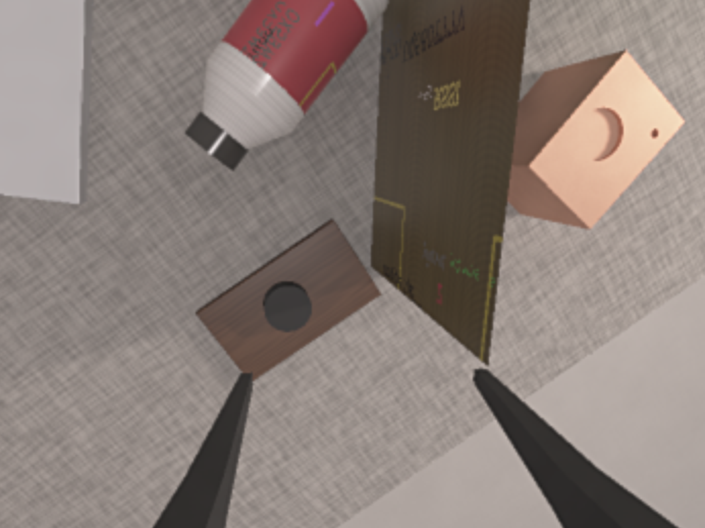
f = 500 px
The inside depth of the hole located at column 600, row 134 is 0.3 cm.
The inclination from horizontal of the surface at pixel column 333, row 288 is 0°.
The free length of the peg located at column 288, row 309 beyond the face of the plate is 1.2 cm.
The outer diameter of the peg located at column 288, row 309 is 2.7 cm.
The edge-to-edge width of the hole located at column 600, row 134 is 2.5 cm.
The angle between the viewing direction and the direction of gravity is 17°.
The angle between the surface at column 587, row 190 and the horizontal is 0°.
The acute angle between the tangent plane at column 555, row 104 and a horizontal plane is 90°.
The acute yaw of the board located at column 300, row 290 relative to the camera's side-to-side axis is 32°.
